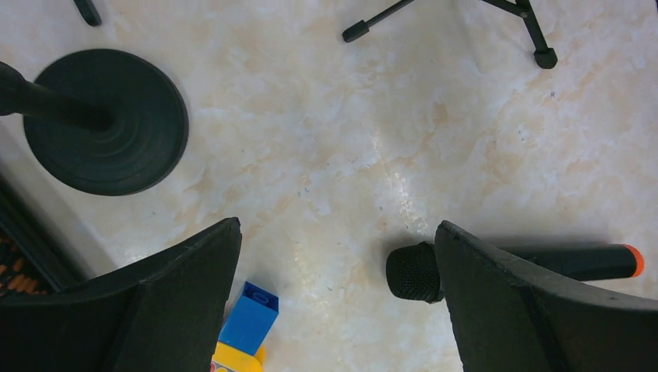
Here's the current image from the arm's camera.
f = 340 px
Which one is closer to the lens, the round-base stand at pixel 105,120 or the point at 364,172, in this image?
In this photo, of the round-base stand at pixel 105,120 and the point at 364,172, the one closer to the camera is the round-base stand at pixel 105,120.
Distance from the point at 600,236 to the round-base stand at pixel 105,120? [cm]
In the real scene, the round-base stand at pixel 105,120 and the point at 600,236 are separated by 45.2 centimeters, point to point.
Of the point at 348,304 and the point at 88,104, which lies nearer to the camera?
Of the point at 348,304 and the point at 88,104, nearest the camera position is the point at 88,104.
is the point at 443,264 nearer to camera compared to the point at 600,236
Yes or no?
yes
Distance of the point at 413,204 from the lens? [cm]
The camera is separated from the point at 413,204 by 30.1 centimeters.
